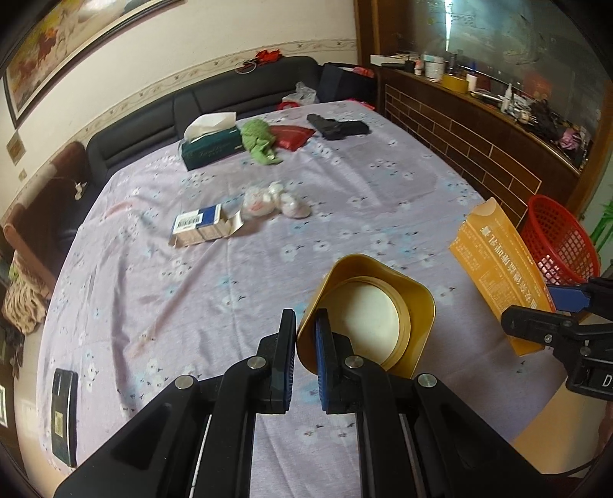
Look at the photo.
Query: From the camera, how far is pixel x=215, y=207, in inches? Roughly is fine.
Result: 12 inches
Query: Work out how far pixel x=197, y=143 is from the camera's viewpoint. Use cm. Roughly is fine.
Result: 44 centimetres
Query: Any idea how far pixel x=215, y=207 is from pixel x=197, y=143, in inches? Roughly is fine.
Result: 10 inches
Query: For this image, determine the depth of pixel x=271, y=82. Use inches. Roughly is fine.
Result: 46 inches
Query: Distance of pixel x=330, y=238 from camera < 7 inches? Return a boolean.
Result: False
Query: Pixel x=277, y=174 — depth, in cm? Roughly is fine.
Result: 40 centimetres
